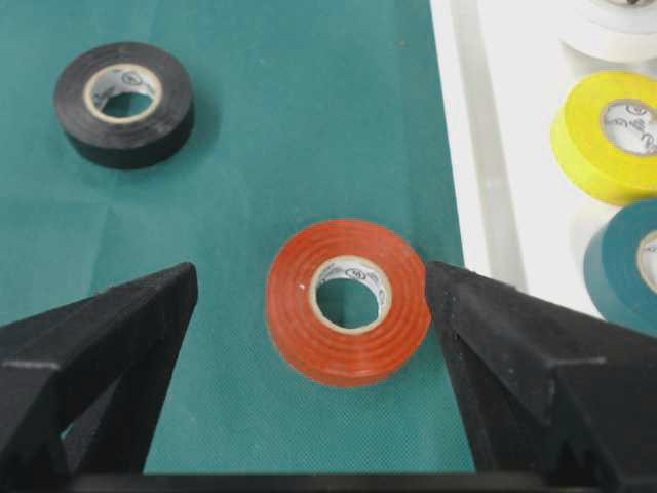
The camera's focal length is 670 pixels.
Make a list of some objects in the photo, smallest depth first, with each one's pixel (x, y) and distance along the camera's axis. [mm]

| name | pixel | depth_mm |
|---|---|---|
| red tape roll | [322, 351] | 276 |
| blue tape roll | [616, 283] | 297 |
| black tape roll | [149, 138] | 315 |
| yellow tape roll | [604, 137] | 332 |
| white tape roll | [619, 31] | 348 |
| white tray | [506, 72] | 372 |

